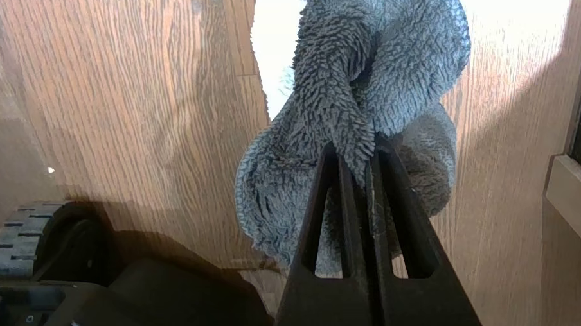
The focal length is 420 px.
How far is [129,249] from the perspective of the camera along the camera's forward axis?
0.566 m

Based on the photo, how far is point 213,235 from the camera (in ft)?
1.779

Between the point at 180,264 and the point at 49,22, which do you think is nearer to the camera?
the point at 49,22

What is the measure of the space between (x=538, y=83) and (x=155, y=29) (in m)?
0.401

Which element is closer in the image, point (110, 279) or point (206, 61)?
point (206, 61)

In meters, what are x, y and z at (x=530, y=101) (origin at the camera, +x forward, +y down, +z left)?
(0.425, -0.067, -0.258)

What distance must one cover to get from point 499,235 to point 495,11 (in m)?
0.274

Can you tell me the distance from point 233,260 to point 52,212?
217 millimetres

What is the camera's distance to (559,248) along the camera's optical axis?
1.656 feet

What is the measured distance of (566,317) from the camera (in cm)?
55.6

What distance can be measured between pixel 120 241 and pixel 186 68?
26.0 cm

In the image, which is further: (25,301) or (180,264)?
(180,264)

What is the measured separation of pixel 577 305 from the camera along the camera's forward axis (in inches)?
21.44

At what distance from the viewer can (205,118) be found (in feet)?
1.537

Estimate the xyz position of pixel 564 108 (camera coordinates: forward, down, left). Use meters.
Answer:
(0.425, -0.060, -0.298)

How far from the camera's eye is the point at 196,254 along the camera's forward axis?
559 millimetres

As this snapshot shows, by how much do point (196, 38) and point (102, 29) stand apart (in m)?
0.096

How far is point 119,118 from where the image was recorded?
479 millimetres

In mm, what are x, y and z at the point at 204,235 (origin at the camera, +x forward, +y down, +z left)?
(543, 94, 110)

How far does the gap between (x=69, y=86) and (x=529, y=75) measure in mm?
492

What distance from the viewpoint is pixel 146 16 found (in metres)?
0.424
